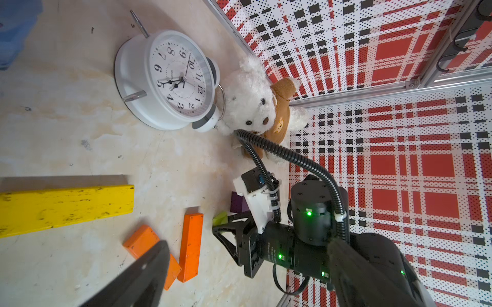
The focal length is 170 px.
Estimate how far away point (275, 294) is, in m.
0.581
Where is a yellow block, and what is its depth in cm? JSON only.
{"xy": [77, 201], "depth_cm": 15.6}
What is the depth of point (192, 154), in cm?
28.8
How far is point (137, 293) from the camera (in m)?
0.071
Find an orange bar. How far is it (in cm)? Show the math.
Location: (193, 220)
Opposite edges: (181, 246), (200, 248)
Apparent size = sqrt((200 - 181)**2 + (248 - 246)**2) = 19 px
True size ~ 3.0 cm
Depth = focal length * true size / apparent size = 170 * 3.0 / 19 = 26.8 cm
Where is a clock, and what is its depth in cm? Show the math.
Location: (166, 78)
Opposite edges: (148, 124), (187, 36)
Apparent size = sqrt((187 - 148)**2 + (124 - 36)**2) = 96 px
True size ~ 11.4 cm
Depth = focal length * true size / apparent size = 170 * 11.4 / 96 = 20.2 cm
